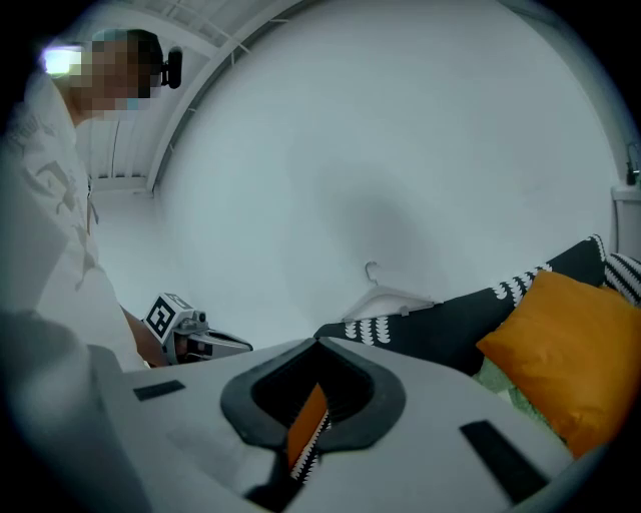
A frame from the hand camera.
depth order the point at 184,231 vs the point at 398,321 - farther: point at 184,231
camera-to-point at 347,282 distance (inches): 24
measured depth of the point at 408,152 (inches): 17
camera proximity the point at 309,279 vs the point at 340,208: point at 340,208
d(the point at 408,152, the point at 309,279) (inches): 25
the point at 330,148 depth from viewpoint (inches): 21
